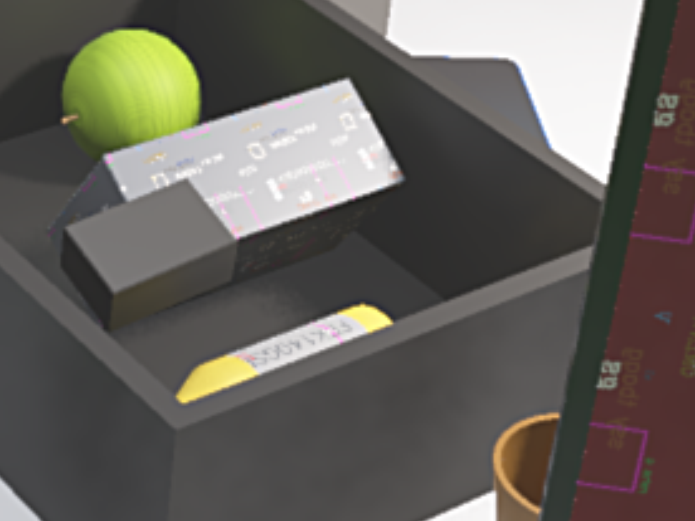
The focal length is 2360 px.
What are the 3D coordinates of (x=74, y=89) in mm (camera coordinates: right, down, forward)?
(-155, -97, 1333)

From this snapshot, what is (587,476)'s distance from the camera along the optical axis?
75.8 centimetres

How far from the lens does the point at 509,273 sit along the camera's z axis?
4.098ft

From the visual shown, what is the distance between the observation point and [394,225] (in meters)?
1.31

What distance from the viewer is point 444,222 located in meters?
1.28

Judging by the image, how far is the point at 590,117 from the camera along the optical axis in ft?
4.88

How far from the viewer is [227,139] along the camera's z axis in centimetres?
121.8

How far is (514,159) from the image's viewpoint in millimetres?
1219

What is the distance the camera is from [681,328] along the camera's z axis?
28.52 inches

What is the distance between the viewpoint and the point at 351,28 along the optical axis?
1.30 metres
